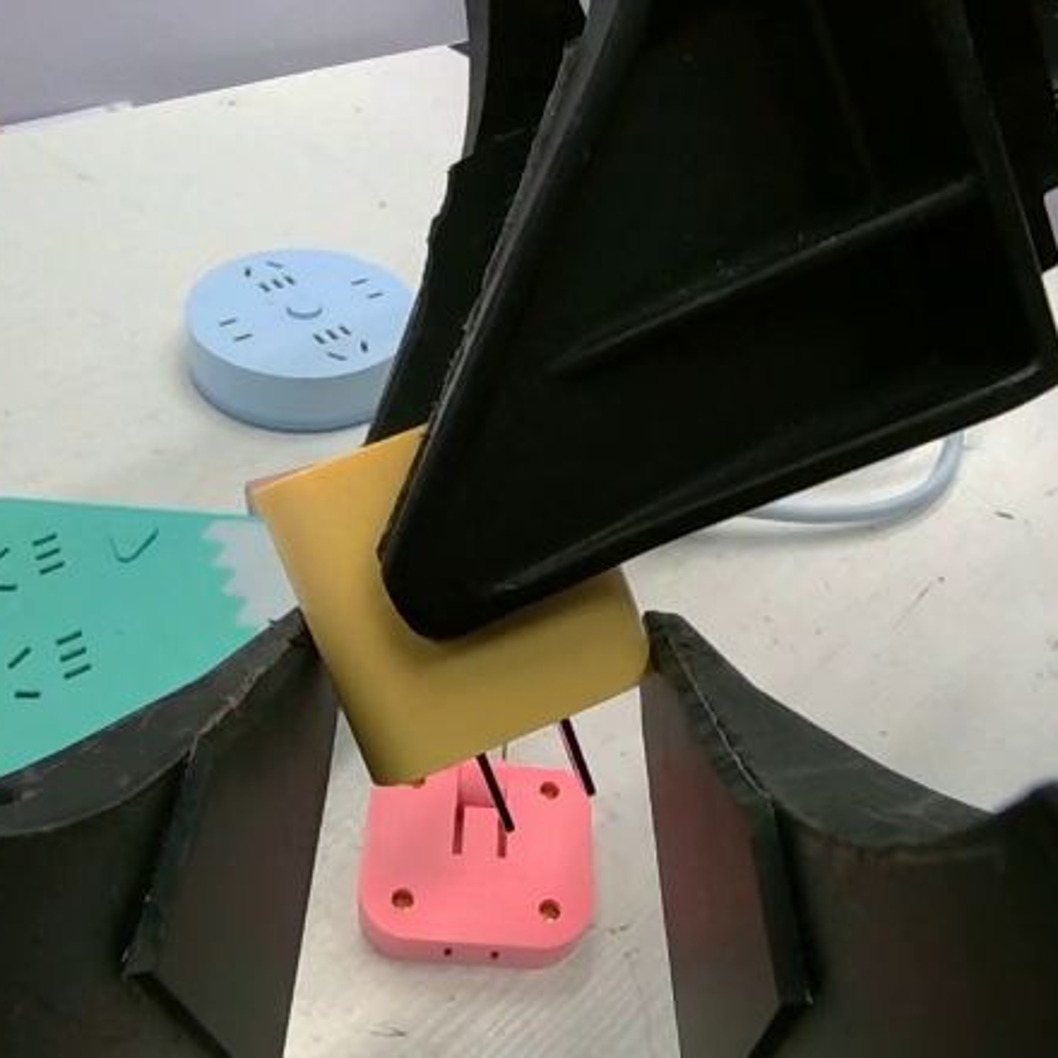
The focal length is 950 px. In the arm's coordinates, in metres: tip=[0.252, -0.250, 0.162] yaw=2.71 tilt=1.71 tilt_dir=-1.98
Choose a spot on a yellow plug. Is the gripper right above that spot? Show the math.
Yellow plug: at (472, 664)
Going straight down, the gripper lands at: (491, 634)
Offset right in the image ≈ -0.004 m
Offset up in the image ≈ -0.023 m
Image right, in the arm's axes = (cos(yaw), sin(yaw)) = (cos(2.71), sin(2.71)) = (-0.908, 0.418)
Image up, in the arm's axes = (-sin(yaw), cos(yaw)) = (-0.418, -0.908)
Move = offset right * image right + offset up * image up = -0.004 * (-0.908, 0.418) + (-0.023) * (-0.418, -0.908) = (0.013, 0.019) m
New position = tip + move = (0.252, -0.250) + (0.013, 0.019) = (0.265, -0.231) m
Length of the move = sqrt(0.013^2 + 0.019^2) = 0.023 m
Lined up (within 0.02 m)? 0.023 >= 0.02, so no
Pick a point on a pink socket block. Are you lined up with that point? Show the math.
Pink socket block: at (477, 864)
Going straight down, the gripper lands at: (491, 634)
Offset right in the image ≈ 0.010 m
Offset up in the image ≈ 0.030 m, after correcting for the viewing angle (in raw pixels, the point is below the landing spot)
Image right, in the arm's axes = (cos(yaw), sin(yaw)) = (cos(2.71), sin(2.71)) = (-0.908, 0.418)
Image up, in the arm's axes = (-sin(yaw), cos(yaw)) = (-0.418, -0.908)
Move = offset right * image right + offset up * image up = 0.010 * (-0.908, 0.418) + 0.030 * (-0.418, -0.908) = (-0.022, -0.023) m
New position = tip + move = (0.252, -0.250) + (-0.022, -0.023) = (0.230, -0.273) m
Length of the move = sqrt((-0.022)^2 + (-0.023)^2) = 0.032 m
Lined up (within 0.02 m)? 0.032 >= 0.02, so no
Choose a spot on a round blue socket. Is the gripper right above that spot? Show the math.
Round blue socket: at (296, 335)
Going straight down, the gripper lands at: (491, 634)
Offset right in the image ≈ -0.079 m
Offset up in the image ≈ 0.248 m
Image right, in the arm's axes = (cos(yaw), sin(yaw)) = (cos(2.71), sin(2.71)) = (-0.908, 0.418)
Image up, in the arm's axes = (-sin(yaw), cos(yaw)) = (-0.418, -0.908)
Move = offset right * image right + offset up * image up = -0.079 * (-0.908, 0.418) + 0.248 * (-0.418, -0.908) = (-0.032, -0.258) m
New position = tip + move = (0.252, -0.250) + (-0.032, -0.258) = (0.220, -0.508) m
Length of the move = sqrt((-0.032)^2 + (-0.258)^2) = 0.260 m
Lined up (within 0.02 m)? 0.260 >= 0.02, so no
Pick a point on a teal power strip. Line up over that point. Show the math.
Teal power strip: at (75, 616)
Going straight down, the gripper lands at: (491, 634)
Offset right in the image ≈ -0.114 m
Offset up in the image ≈ 0.086 m
Image right, in the arm's axes = (cos(yaw), sin(yaw)) = (cos(2.71), sin(2.71)) = (-0.908, 0.418)
Image up, in the arm's axes = (-sin(yaw), cos(yaw)) = (-0.418, -0.908)
Move = offset right * image right + offset up * image up = -0.114 * (-0.908, 0.418) + 0.086 * (-0.418, -0.908) = (0.068, -0.126) m
New position = tip + move = (0.252, -0.250) + (0.068, -0.126) = (0.320, -0.376) m
Length of the move = sqrt(0.068^2 + (-0.126)^2) = 0.143 m
Lined up already (within 0.02 m)? 0.143 >= 0.02, so no
